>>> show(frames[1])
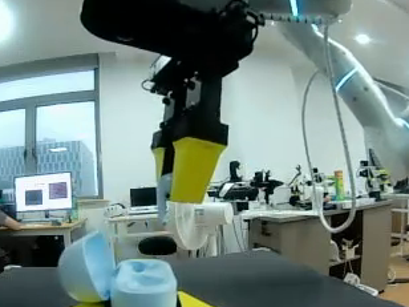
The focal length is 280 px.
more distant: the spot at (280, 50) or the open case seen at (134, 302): the spot at (280, 50)
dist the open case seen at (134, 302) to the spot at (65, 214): 2.44m
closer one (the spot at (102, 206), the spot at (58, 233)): the spot at (58, 233)
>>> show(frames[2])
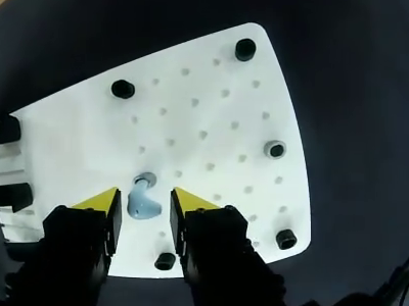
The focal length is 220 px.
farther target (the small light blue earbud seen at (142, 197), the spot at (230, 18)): the spot at (230, 18)
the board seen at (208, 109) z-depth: 0.13m
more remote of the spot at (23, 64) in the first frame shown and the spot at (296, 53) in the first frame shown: the spot at (296, 53) in the first frame shown
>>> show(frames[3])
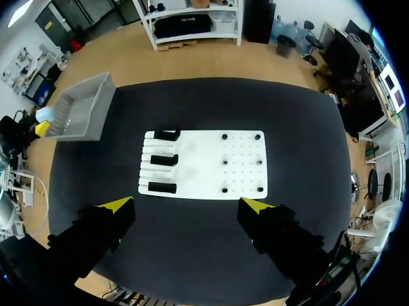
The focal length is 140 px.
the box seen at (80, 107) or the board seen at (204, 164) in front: the board
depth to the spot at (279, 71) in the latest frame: 1.31m
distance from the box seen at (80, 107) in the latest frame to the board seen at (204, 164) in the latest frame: 0.57m
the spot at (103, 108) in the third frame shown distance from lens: 0.36m
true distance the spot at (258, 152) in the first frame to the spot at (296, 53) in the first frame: 1.42m
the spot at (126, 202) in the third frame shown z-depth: 0.09m
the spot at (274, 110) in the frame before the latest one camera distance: 0.13m
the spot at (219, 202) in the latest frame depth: 0.30m
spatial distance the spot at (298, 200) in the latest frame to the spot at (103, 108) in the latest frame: 0.61m
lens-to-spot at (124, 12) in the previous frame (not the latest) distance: 0.13m
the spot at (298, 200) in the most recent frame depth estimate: 0.28m
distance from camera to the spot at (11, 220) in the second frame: 0.15m
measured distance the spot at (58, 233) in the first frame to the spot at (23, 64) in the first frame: 2.06m
